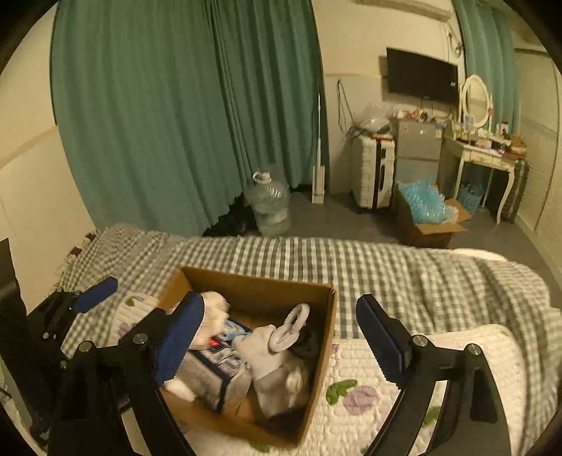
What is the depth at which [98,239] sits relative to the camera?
606 millimetres

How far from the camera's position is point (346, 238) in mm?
1522

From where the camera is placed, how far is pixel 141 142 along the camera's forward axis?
0.905 metres

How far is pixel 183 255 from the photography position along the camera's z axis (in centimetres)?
47.1

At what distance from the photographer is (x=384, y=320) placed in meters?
0.084

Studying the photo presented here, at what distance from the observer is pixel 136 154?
2.920 feet

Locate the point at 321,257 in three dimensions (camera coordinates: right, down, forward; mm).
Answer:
(78, 41, 407)

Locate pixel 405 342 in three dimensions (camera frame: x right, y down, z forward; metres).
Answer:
(0.051, 0.043, 0.069)

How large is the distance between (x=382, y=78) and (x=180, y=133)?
1.652 m

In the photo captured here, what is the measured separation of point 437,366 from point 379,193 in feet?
5.600

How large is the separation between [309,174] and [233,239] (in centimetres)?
172.6

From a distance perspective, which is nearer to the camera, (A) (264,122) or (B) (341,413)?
(B) (341,413)

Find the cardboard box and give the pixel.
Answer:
(328, 316)

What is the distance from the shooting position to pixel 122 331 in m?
0.314

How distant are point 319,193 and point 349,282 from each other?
1669 millimetres

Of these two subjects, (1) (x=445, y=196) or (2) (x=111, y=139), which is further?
(1) (x=445, y=196)

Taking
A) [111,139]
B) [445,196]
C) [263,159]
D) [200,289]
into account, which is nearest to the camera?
[200,289]

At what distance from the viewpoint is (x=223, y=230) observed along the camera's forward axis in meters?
1.698
